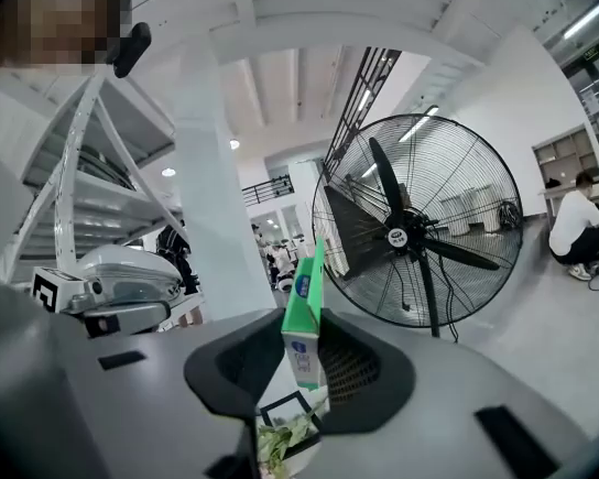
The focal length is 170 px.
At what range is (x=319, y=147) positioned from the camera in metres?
5.696

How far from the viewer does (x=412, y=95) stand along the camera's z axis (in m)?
1.714

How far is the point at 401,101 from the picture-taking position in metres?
1.839

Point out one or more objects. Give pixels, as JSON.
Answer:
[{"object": "package", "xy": [306, 301]}]

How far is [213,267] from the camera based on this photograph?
0.608m

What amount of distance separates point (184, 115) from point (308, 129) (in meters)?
5.877

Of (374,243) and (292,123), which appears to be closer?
(374,243)

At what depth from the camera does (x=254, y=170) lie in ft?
19.044

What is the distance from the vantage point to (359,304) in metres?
0.708

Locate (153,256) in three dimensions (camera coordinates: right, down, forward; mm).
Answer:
(-516, 66, 488)

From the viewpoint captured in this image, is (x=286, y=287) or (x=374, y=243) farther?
(x=286, y=287)

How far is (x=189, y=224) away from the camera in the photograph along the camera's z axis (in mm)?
602

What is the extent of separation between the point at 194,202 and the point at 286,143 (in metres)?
5.985

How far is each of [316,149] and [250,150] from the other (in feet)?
8.175

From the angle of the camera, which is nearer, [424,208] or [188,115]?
[424,208]

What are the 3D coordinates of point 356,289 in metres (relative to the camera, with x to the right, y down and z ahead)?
(0.250, 0.223, 0.705)

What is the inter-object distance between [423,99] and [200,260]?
389.5 cm

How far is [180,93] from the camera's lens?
0.598 meters
